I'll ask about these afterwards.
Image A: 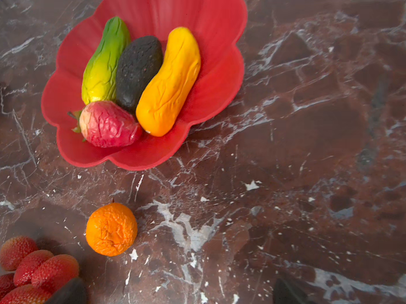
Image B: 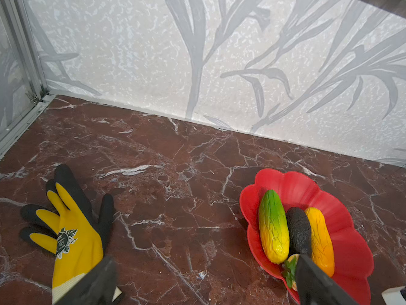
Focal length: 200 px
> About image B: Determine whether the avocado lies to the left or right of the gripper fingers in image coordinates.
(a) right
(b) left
a
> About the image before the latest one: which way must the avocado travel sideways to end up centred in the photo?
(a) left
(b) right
b
